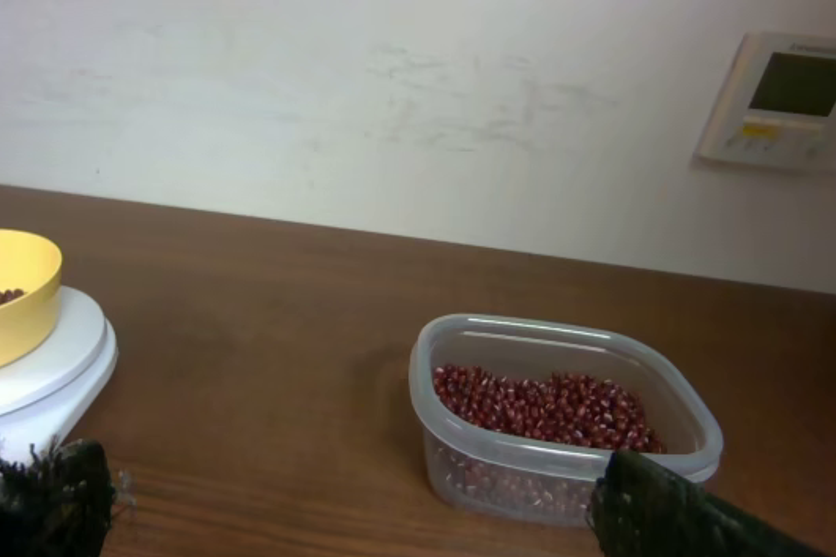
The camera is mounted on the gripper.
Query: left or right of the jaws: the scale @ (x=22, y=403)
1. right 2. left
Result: 2
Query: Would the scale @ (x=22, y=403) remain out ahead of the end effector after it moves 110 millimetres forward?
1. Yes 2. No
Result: 1
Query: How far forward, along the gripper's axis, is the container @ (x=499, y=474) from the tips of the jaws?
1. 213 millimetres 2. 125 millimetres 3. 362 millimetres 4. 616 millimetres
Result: 2
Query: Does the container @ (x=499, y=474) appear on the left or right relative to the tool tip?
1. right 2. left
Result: 1
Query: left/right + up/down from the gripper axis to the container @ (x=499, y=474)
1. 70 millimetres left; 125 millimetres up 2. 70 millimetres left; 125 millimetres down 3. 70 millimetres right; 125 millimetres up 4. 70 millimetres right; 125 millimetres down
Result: 4
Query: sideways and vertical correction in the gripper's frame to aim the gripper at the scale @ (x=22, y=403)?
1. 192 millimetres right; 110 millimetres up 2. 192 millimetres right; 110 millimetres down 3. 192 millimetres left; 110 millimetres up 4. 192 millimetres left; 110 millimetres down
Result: 4
